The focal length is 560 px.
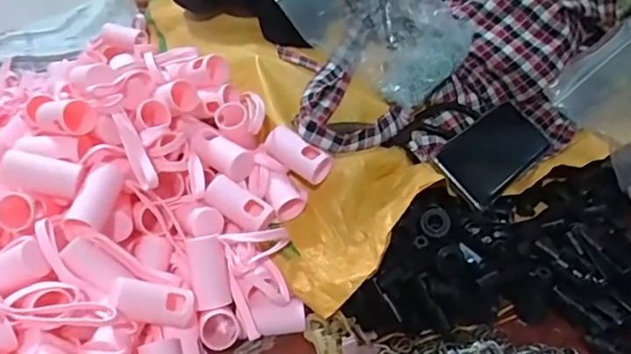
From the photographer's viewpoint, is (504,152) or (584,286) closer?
(584,286)

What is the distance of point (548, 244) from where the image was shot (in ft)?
1.660

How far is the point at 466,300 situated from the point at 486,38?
12.10 inches

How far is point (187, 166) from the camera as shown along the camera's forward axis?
52.6 cm

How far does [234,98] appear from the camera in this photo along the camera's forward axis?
0.587 m

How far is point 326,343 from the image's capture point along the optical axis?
478 millimetres

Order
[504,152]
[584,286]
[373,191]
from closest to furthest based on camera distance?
[584,286]
[373,191]
[504,152]

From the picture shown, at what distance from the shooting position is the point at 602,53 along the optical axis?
1.844 feet

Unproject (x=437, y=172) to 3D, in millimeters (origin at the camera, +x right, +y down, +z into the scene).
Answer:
(122, -5, 559)

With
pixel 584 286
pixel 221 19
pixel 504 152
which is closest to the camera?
pixel 584 286

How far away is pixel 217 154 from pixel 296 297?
15.2cm

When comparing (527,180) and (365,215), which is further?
(527,180)

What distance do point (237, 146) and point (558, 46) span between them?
1.237 ft

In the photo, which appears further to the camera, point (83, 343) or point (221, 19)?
point (221, 19)

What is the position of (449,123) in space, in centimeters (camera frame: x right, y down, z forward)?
(15.0, -6.0, 63.2)

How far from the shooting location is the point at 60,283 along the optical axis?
44.2 centimetres

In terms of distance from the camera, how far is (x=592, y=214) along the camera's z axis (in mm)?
572

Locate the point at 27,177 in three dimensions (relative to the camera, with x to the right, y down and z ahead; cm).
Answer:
(-23.9, 0.0, 46.7)

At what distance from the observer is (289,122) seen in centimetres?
57.5

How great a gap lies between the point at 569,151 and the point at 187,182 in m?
0.423

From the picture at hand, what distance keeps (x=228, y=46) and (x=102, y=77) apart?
6.80 inches

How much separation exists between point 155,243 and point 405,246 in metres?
0.232

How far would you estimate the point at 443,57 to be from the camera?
623mm
